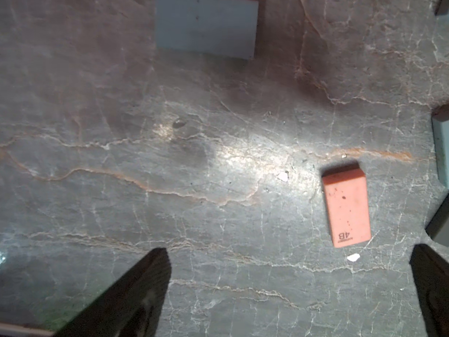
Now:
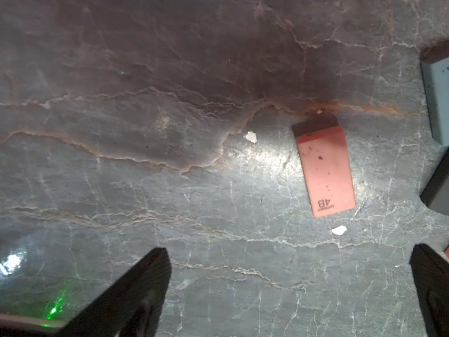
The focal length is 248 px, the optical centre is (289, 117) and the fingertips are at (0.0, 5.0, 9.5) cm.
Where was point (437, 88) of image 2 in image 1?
[445, 142]
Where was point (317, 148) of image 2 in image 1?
[342, 189]
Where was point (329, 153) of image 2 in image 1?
[351, 194]
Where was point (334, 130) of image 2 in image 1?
[356, 173]
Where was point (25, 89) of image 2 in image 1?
[89, 133]
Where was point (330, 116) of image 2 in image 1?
[352, 160]
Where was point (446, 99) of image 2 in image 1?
out of view
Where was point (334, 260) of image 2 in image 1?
[347, 283]
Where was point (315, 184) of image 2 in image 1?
[338, 220]
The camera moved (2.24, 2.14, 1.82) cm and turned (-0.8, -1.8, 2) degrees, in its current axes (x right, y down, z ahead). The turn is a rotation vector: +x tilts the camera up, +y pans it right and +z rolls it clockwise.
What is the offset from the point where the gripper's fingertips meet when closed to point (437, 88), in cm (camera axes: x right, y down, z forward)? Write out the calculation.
Same point in image 1: (445, 142)
Lens distortion: small, but non-square pixels can throw off triangulation
Estimated depth: about 12.3 cm
Right of the camera = (x - centre x) * depth / focal length = (437 - 289) * 12.3 / 248 = 7.3 cm
Down from the camera = (y - centre y) * depth / focal length = (88 - 117) * 12.3 / 248 = -1.4 cm
From the fingertips = (right, down, depth) - fingertips = (7.3, -1.4, 12.3) - (0.0, 5.0, 9.5) = (7.3, -6.4, 2.8) cm
If I closed now, would that point be between the fingertips? no
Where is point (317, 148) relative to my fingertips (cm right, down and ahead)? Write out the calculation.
Same point in image 1: (342, 189)
Lens distortion: small, but non-square pixels can throw off triangulation
Estimated depth: about 12.6 cm
Right of the camera = (x - centre x) * depth / focal length = (317 - 289) * 12.6 / 248 = 1.4 cm
Down from the camera = (y - centre y) * depth / focal length = (148 - 117) * 12.6 / 248 = 1.6 cm
From the fingertips = (right, down, depth) - fingertips = (1.4, 1.6, 12.6) - (0.0, 5.0, 9.5) = (1.4, -3.4, 3.1) cm
If I closed now, would that point be between the fingertips? no
